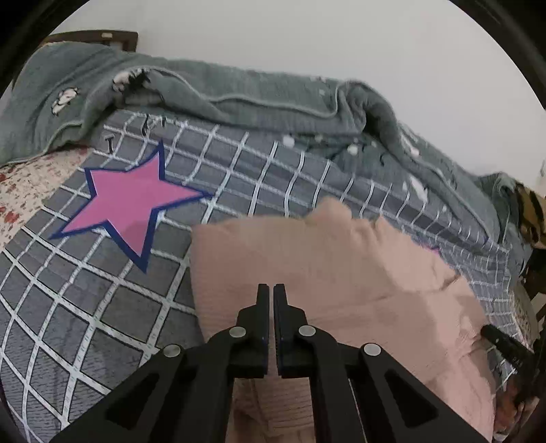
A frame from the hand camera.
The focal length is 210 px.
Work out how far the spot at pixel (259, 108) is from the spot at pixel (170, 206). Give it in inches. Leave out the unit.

8.3

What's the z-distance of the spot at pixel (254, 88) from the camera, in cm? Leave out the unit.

29.6

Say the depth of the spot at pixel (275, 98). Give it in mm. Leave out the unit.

297

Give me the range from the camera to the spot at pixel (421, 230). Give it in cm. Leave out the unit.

33.5

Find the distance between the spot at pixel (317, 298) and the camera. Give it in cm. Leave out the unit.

15.9

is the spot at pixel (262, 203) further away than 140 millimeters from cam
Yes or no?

Yes

